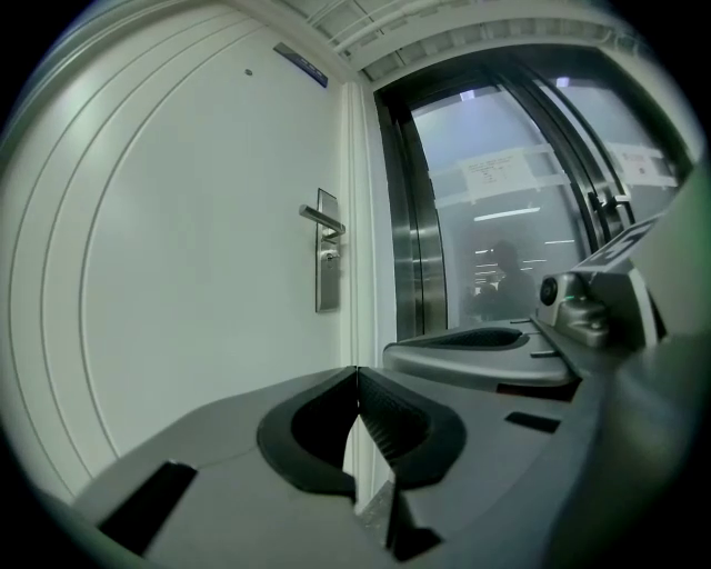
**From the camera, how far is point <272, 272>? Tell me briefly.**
Looks like 12.2 inches.

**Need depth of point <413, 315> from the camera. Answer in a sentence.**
I'd estimate 24.6 inches.

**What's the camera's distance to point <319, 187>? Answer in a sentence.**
It's 16.7 inches away.

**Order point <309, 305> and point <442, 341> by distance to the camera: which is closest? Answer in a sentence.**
Point <442, 341> is the nearer one.

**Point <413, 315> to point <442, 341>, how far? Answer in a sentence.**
It comes to 21.6 inches.

